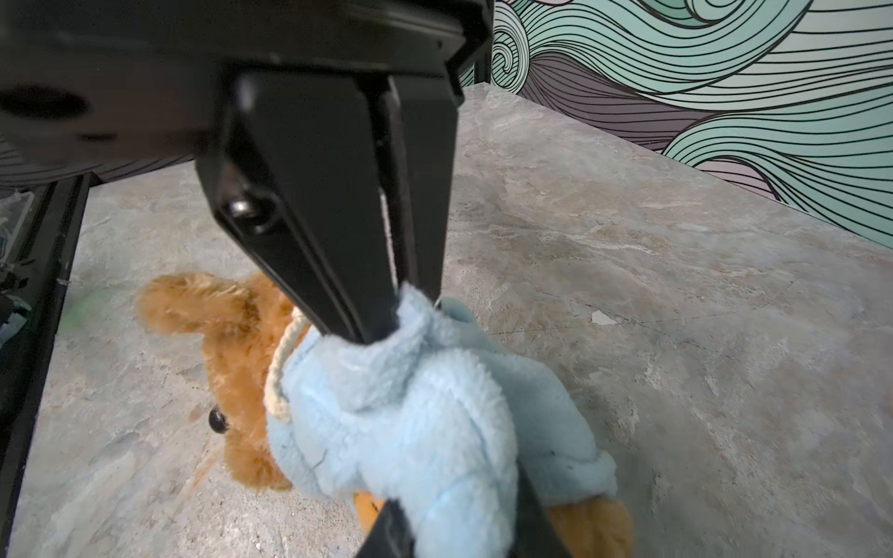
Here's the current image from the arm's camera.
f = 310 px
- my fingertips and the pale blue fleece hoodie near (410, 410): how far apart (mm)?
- 36 millimetres
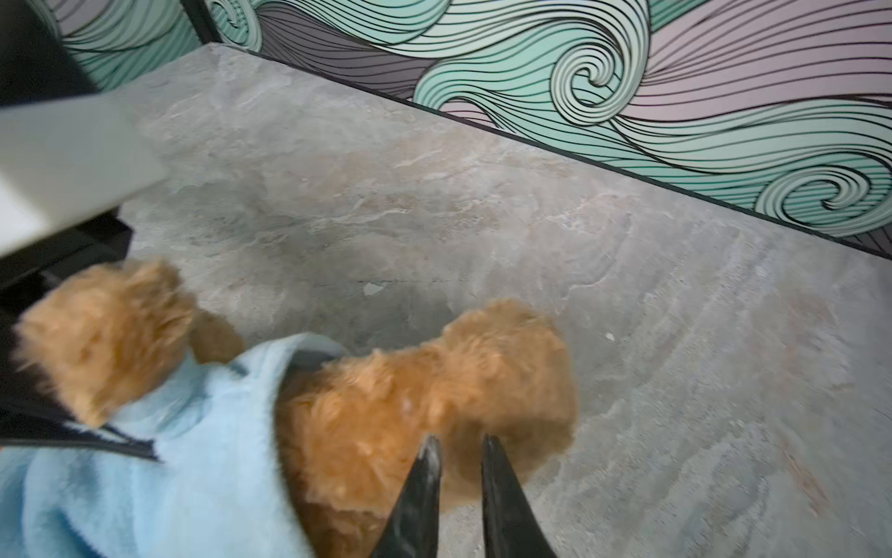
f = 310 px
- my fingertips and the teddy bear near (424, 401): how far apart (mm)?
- 18 millimetres
